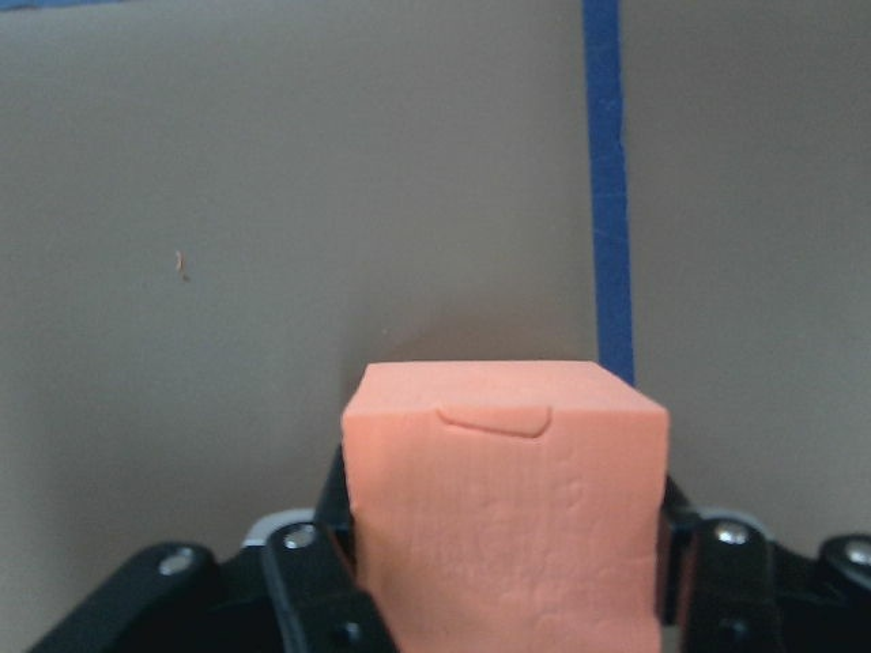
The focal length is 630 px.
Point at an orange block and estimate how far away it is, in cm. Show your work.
Position in the image: (506, 482)
Opposite edges: (351, 507), (659, 507)
Apparent size = 659 - 351 = 308 px
Physical size ≈ 5.8 cm
Distance = focal length * physical size / apparent size = 630 * 5.8 / 308 = 11.9 cm
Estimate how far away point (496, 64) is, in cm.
17.0
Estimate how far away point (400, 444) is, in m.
0.12
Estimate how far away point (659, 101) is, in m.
0.17
